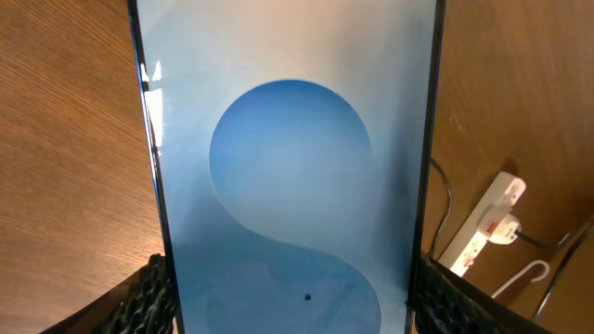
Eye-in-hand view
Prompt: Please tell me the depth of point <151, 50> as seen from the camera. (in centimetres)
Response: around 7.3 centimetres

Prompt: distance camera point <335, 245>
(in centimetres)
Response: around 8.9 centimetres

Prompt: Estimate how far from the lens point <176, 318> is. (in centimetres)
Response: around 9.2 centimetres

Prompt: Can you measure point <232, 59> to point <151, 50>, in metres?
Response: around 0.020 metres

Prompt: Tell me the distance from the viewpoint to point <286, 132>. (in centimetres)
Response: around 7.9 centimetres

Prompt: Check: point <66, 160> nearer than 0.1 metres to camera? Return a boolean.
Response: false

